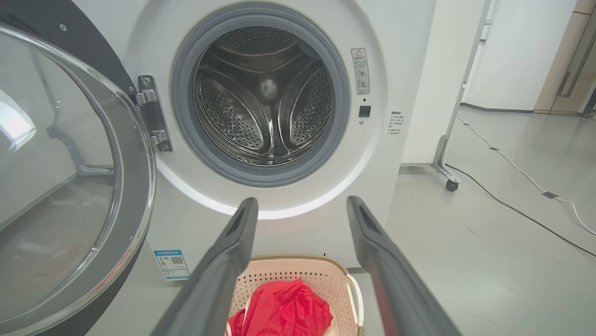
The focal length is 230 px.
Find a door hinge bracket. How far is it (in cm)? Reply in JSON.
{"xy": [147, 98], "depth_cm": 40.2}
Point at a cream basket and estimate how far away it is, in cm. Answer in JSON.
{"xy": [323, 274], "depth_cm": 55.4}
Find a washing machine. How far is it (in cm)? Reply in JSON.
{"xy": [189, 105], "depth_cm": 43.5}
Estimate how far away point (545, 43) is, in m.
2.261
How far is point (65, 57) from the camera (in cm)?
22.4
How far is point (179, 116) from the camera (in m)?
0.434
